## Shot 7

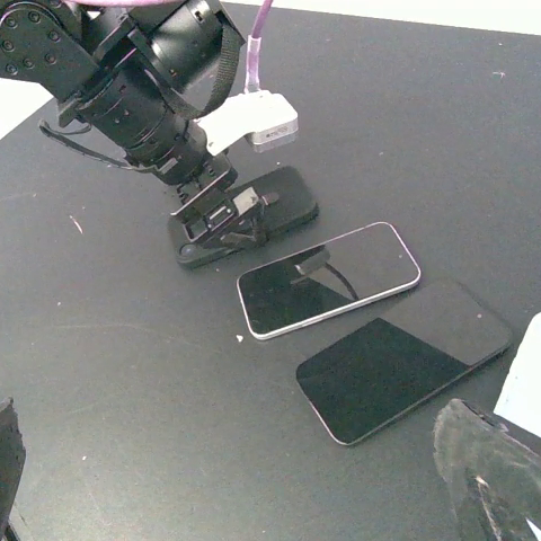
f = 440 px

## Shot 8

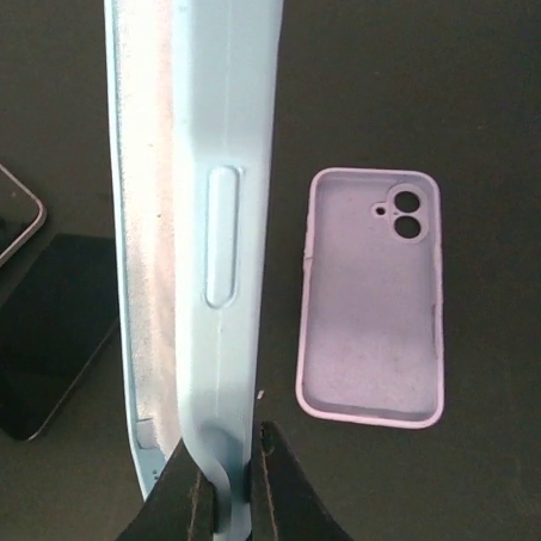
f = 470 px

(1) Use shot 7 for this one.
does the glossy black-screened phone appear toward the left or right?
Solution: right
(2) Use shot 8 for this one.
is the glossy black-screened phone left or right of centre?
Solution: left
